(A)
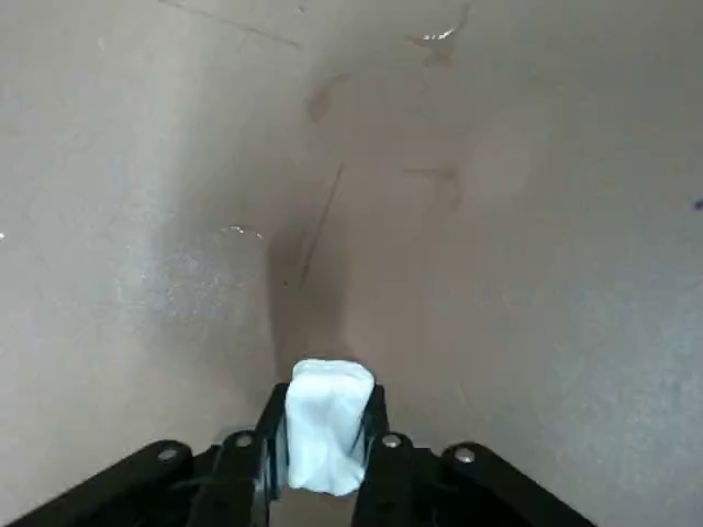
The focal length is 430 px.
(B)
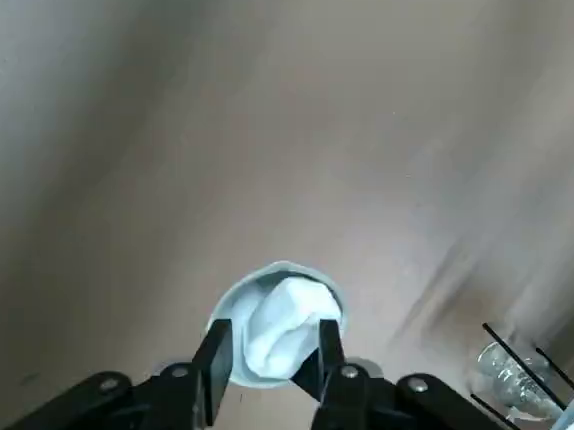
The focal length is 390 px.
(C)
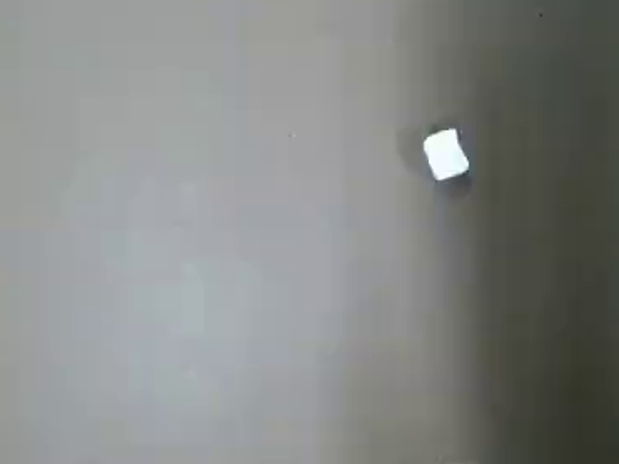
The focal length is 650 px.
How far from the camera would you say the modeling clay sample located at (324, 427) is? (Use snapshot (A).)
135 millimetres
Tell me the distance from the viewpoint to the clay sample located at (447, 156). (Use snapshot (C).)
591 millimetres
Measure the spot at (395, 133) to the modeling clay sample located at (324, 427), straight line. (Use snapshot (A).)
96 millimetres
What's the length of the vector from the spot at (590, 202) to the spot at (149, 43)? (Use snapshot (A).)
149 millimetres
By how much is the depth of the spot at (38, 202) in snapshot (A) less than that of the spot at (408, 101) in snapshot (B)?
206 millimetres
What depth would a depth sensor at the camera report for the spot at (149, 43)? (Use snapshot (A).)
131 millimetres
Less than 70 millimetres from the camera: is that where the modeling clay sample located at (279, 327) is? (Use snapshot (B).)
no
